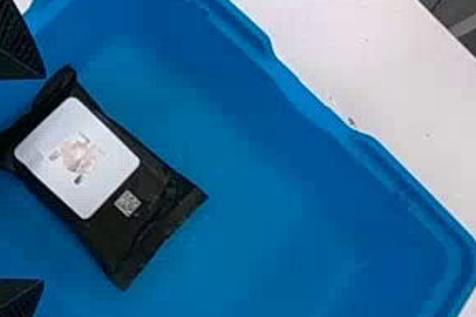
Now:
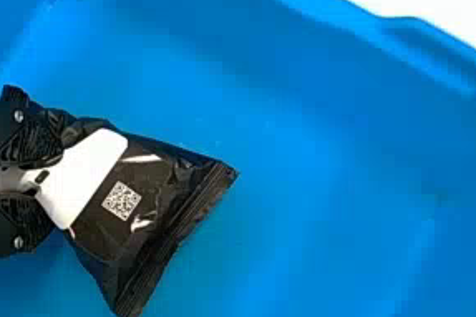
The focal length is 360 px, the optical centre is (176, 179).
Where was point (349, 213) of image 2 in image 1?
[299, 251]
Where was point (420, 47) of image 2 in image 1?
[369, 154]
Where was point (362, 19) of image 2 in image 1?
[338, 126]
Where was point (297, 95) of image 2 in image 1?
[281, 159]
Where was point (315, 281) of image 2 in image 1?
[266, 297]
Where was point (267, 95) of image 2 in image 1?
[259, 153]
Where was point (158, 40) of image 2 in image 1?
[187, 92]
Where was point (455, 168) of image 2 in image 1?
[374, 234]
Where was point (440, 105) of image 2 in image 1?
[374, 192]
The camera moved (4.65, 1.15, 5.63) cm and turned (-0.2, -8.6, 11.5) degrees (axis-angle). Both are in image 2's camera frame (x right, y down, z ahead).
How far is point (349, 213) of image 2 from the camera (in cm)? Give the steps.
In image 1: (299, 251)
Lens distortion: small
With the camera's turn undone = (299, 251) rotated by (0.2, 8.6, -11.5) degrees = (376, 221)
Parallax in x = 376 - 349 = 27 px
Pixels from centre = 376 - 176 = 200 px
Depth = (focal length * move right - pixels from centre * move ahead) / parallax = (360 * 4.65 - 200 * 5.63) / 27 = (1674 - 1126) / 27 = 548 / 27 = 20.3 cm
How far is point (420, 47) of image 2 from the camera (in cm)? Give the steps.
In image 1: (369, 154)
Lens distortion: small
With the camera's turn undone = (369, 154) rotated by (0.2, 8.6, -11.5) degrees = (435, 103)
Parallax in y = 103 - 47 = 56 px
Pixels from centre = 103 - 179 = -76 px
Depth = (focal length * move down - pixels from centre * move ahead) / parallax = (360 * 1.15 - (-76) * 5.63) / 56 = (414 - (-427.88)) / 56 = 841.88 / 56 = 15.0 cm
